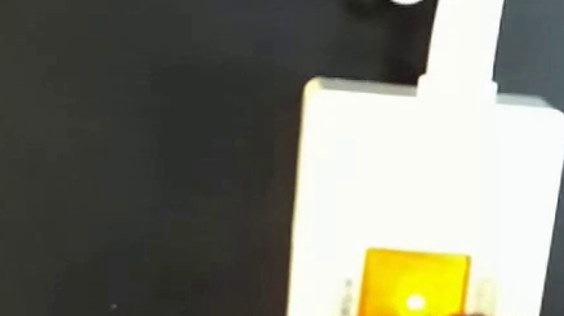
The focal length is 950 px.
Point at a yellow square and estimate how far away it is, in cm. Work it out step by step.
Location: (414, 283)
Opposite edges: (360, 290), (464, 303)
Size in pixels = √((464 − 360)² + (303 − 290)²) = 105 px
Real size ≈ 2.1 cm
Depth = focal length × real size ÷ size in pixels = 950 × 2.1 ÷ 105 = 19.0 cm
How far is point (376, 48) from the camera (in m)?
0.21
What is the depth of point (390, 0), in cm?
20.6
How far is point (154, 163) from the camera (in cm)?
21.6
